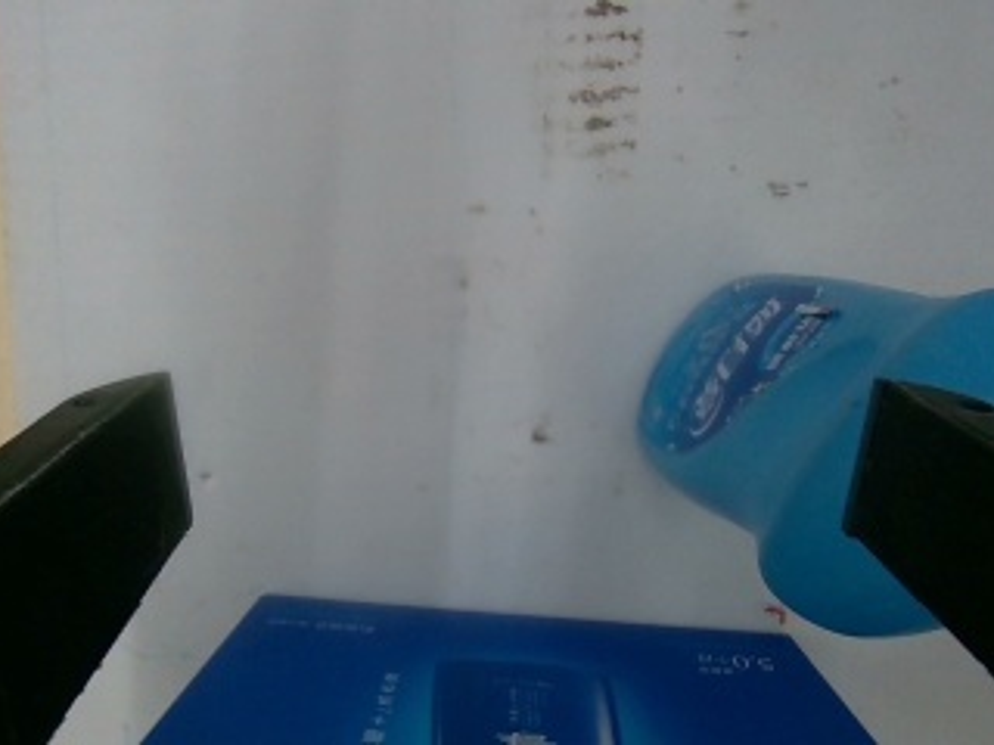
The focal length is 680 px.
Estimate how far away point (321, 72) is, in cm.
28.3
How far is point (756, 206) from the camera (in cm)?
27.8
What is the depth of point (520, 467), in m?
0.301
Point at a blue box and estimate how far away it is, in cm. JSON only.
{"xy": [333, 672], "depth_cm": 25.7}
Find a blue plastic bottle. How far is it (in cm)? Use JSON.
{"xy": [778, 349], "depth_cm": 19.0}
